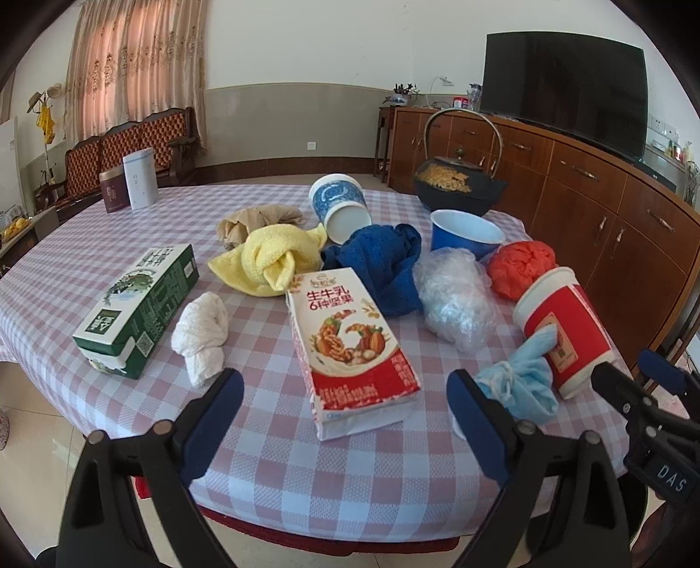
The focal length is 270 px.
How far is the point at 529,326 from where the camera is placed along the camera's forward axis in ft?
0.53

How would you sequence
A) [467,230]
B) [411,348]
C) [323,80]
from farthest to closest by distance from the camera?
[323,80] > [467,230] > [411,348]

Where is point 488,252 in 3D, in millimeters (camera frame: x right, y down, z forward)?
(141, -44, 230)

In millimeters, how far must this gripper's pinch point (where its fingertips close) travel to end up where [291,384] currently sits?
43

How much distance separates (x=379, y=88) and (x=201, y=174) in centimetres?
199.6

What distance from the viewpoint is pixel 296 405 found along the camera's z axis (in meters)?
0.14

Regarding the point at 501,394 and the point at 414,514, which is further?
the point at 501,394

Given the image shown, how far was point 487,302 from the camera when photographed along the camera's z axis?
16.5 cm

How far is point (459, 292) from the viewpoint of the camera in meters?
0.17

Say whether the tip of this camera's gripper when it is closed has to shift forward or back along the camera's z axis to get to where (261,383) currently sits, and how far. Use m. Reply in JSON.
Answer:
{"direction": "forward", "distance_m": 0.023}

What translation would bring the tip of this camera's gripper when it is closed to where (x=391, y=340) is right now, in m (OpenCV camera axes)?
(0.027, -0.012, 0.009)

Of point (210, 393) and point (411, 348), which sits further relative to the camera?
point (411, 348)

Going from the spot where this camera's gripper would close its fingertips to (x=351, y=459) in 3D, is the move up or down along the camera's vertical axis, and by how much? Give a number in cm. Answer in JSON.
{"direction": "down", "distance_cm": 4.8}

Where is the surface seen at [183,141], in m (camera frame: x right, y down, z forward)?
(-1.280, -1.268, 1.607)

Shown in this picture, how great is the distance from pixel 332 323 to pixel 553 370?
15.6 centimetres

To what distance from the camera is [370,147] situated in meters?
2.48

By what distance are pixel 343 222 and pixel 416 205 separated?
0.23 m

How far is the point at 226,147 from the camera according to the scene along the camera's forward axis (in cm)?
211.5

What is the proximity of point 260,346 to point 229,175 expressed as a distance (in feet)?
8.78

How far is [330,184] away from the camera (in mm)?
307

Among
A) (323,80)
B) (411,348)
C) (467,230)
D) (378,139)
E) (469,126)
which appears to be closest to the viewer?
(411,348)

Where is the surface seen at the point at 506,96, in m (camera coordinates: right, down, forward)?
(1.009, -1.239, 1.054)

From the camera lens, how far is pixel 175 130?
5.550 feet

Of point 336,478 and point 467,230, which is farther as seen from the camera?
point 467,230

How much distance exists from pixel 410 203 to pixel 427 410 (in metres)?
0.40

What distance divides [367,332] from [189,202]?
0.48m

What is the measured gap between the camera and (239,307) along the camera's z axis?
208mm
